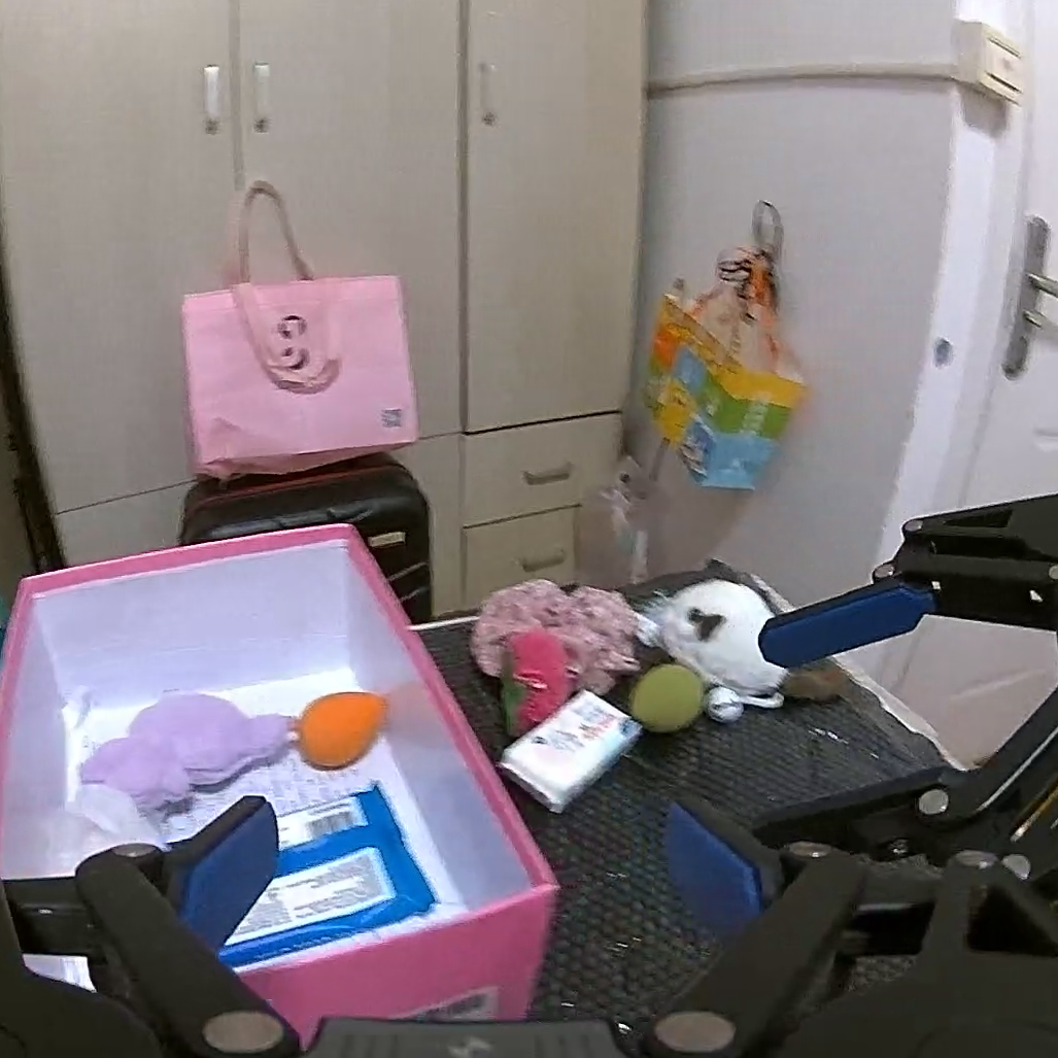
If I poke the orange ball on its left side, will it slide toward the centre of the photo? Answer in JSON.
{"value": "yes"}
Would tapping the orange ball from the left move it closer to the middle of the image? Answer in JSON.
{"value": "yes"}
